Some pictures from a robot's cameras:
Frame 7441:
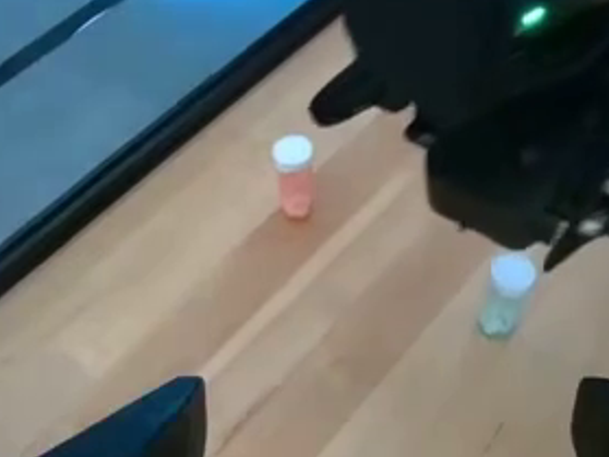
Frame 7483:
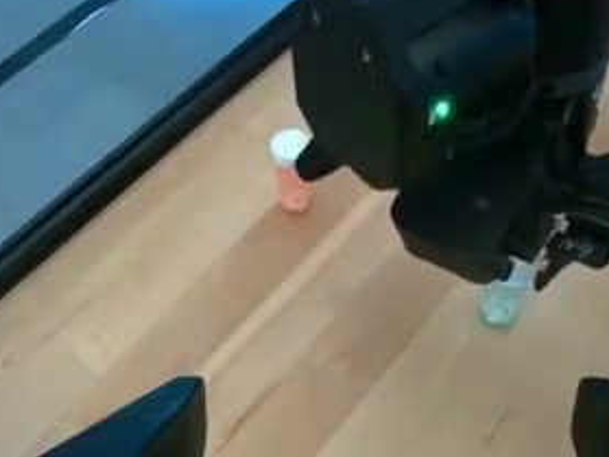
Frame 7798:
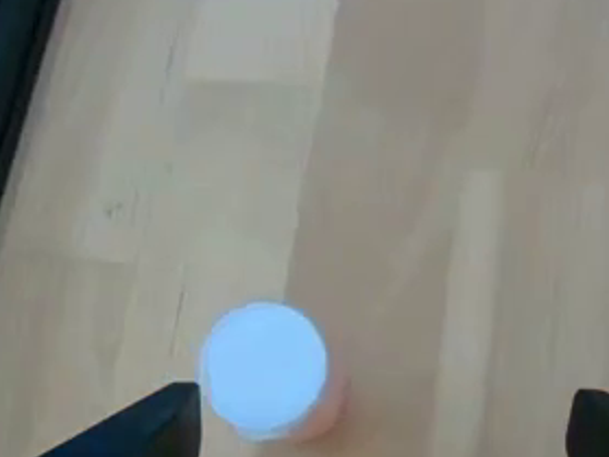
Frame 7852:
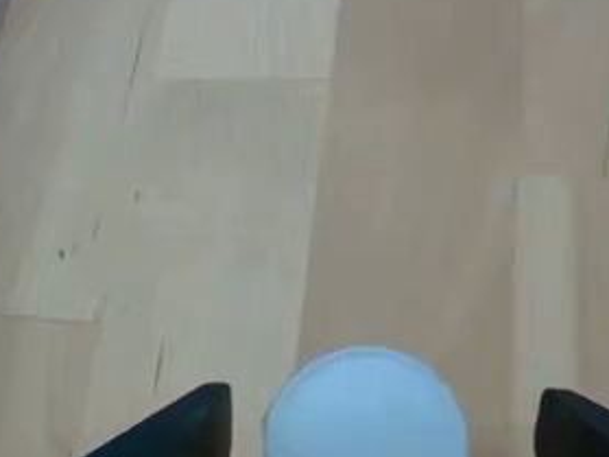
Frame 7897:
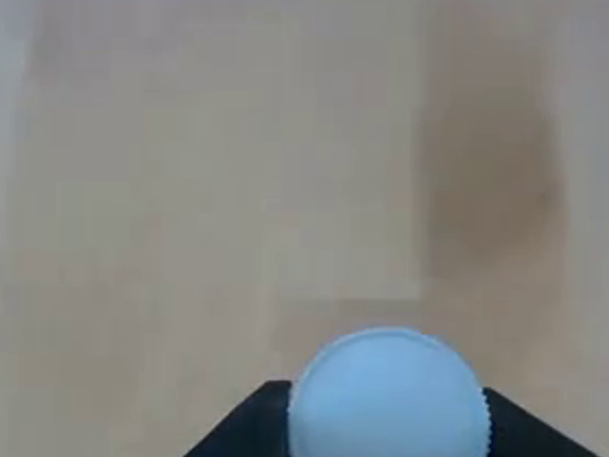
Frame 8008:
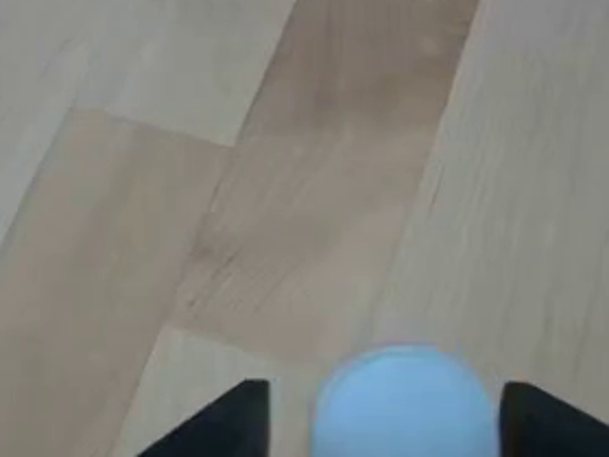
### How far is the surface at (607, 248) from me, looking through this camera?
approx. 6.5in

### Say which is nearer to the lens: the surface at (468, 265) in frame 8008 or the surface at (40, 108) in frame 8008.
the surface at (468, 265) in frame 8008

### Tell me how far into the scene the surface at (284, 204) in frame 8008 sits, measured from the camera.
approx. 6.9in

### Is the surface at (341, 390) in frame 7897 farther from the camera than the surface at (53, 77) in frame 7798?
no

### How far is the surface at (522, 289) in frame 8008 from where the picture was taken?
approx. 6.4in

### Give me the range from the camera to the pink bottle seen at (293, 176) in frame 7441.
approx. 18.7in

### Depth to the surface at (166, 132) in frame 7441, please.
approx. 21.8in

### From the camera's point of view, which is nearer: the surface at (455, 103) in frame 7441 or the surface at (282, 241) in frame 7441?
the surface at (455, 103) in frame 7441

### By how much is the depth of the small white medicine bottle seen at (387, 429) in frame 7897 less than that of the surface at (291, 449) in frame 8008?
2.4in

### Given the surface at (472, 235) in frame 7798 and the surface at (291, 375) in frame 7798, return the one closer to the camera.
the surface at (291, 375) in frame 7798

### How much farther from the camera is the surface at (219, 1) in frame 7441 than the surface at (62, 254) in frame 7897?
74.7in

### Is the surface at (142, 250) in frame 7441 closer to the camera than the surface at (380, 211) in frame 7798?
no

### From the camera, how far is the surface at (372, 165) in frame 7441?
approx. 21.4in

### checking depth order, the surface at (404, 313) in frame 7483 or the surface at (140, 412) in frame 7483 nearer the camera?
the surface at (140, 412) in frame 7483

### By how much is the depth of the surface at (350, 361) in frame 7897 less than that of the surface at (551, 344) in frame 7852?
2.0in

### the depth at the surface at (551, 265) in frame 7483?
approx. 14.3in

